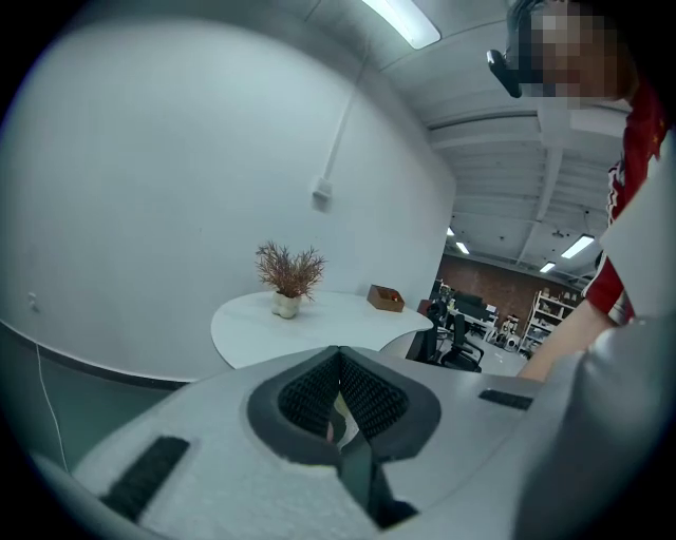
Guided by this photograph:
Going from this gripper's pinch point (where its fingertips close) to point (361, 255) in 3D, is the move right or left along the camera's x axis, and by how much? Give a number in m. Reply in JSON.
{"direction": "right", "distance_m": 0.160}

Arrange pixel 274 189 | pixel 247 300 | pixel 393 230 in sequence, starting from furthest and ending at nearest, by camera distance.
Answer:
1. pixel 393 230
2. pixel 274 189
3. pixel 247 300

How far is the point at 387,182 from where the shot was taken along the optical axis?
1105 millimetres

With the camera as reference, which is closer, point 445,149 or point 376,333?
point 376,333

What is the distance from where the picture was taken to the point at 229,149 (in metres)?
0.525

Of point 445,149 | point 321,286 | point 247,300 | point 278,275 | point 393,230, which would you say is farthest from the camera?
point 445,149

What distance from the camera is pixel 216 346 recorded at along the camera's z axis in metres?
0.304

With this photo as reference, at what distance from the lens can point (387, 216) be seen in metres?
1.191

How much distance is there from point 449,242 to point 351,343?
199.42 inches

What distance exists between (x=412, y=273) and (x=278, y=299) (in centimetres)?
150.7

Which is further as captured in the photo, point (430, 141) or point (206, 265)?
point (430, 141)

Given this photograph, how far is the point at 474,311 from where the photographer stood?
2803mm

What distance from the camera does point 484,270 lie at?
399.0cm

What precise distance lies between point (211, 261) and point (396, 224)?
130.7cm

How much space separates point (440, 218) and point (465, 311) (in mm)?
2527

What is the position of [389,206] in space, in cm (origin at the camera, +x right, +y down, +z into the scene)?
(39.9, -49.9, 117.5)

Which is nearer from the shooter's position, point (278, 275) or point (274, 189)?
point (278, 275)

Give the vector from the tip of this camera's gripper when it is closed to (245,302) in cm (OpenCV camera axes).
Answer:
(-37.7, 7.8, 46.3)

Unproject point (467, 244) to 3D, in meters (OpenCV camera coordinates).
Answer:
(4.047, -0.791, 4.174)

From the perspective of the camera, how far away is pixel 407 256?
1496 millimetres

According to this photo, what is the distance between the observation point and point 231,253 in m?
0.662

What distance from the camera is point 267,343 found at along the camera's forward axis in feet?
1.272

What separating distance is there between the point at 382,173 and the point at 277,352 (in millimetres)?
1259

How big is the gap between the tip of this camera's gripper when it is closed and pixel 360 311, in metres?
0.758

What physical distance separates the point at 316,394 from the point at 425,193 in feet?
6.093

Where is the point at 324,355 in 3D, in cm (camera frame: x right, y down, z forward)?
(-0.9, 5.6, 9.5)

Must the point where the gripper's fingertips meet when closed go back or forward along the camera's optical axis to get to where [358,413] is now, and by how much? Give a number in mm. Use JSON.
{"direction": "back", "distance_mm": 32}
